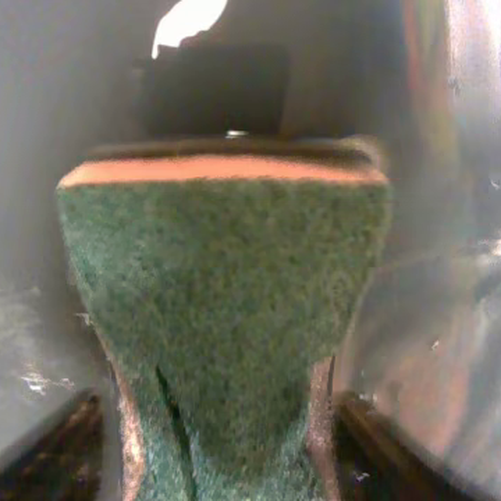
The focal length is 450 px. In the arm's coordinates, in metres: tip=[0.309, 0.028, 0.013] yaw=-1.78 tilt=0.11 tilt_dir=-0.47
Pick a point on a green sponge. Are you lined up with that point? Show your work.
Green sponge: pixel (221, 279)
Spot straight below the gripper: (216, 414)
Gap right in the picture ≈ 0.001 m
Gap up in the picture ≈ 0.035 m
Picture right, in the arm's axes = (cos(yaw), sin(yaw)) = (cos(-1.78), sin(-1.78)) = (-0.208, -0.978)
Picture up, in the arm's axes = (-sin(yaw), cos(yaw)) = (0.978, -0.208)
Move = gap right × picture right + gap up × picture up = 0.001 × (-0.208, -0.978) + 0.035 × (0.978, -0.208) = (0.034, -0.008) m
Target = tip + move = (0.309, 0.028) + (0.034, -0.008) = (0.343, 0.020) m
Distance to move = √(0.034² + (-0.008)²) = 0.035 m
Lined up (within 0.02 m)? 0.035 ≥ 0.02, so no
